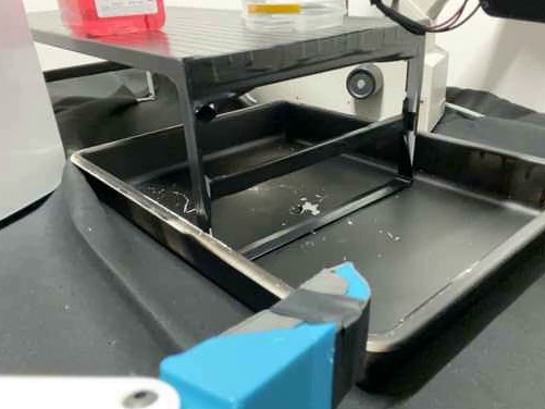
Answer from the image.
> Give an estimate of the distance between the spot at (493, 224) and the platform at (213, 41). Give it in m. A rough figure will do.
0.27 metres.
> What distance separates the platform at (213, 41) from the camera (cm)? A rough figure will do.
35 centimetres.
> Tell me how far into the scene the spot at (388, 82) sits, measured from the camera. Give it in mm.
614 millimetres.
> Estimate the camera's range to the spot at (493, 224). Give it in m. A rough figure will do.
0.41 metres.
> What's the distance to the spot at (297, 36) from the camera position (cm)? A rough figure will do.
36 centimetres.
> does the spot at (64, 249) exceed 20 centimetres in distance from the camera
Yes.
